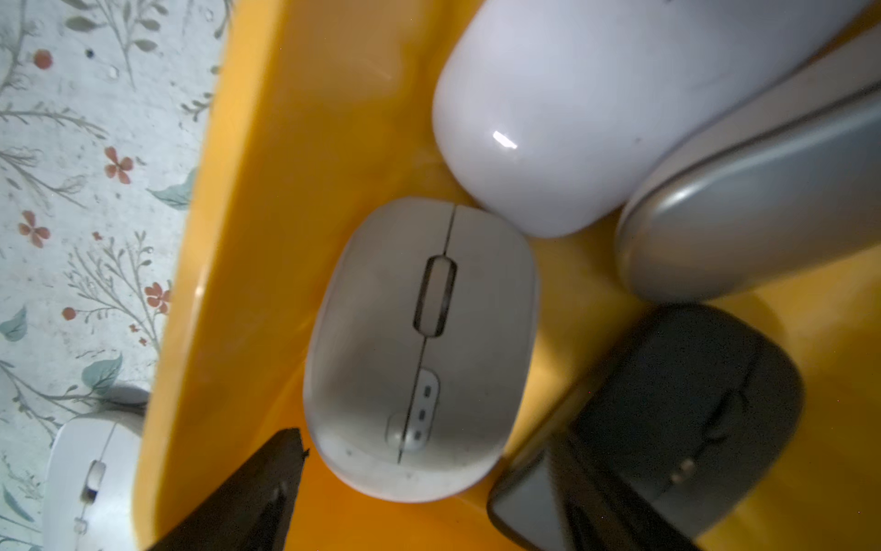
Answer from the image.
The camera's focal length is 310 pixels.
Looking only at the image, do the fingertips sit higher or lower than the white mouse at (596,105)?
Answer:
lower
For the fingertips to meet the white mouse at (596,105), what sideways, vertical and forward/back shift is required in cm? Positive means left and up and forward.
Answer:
[-3.6, 8.8, 1.3]
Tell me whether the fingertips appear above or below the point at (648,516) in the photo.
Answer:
above
